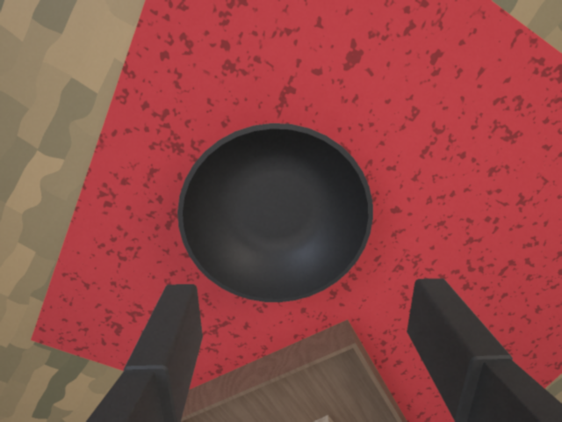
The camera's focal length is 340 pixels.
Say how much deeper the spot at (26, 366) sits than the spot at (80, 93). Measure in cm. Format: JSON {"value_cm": 7.8}
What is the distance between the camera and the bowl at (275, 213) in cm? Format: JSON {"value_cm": 22.8}
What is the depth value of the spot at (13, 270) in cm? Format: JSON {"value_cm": 24.3}
